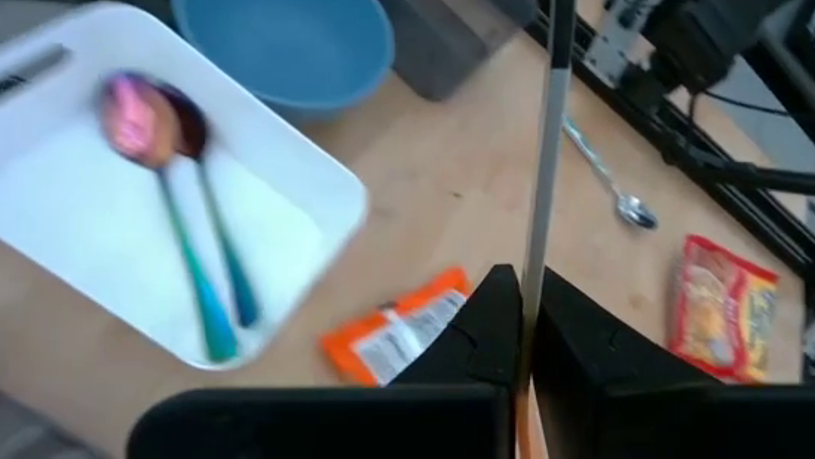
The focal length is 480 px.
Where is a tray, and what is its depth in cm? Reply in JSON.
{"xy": [77, 214], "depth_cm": 29.6}
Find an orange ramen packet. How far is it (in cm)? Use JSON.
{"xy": [719, 339], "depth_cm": 47.7}
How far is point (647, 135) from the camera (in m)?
0.606
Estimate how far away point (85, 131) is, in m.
0.312
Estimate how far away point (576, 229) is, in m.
0.492
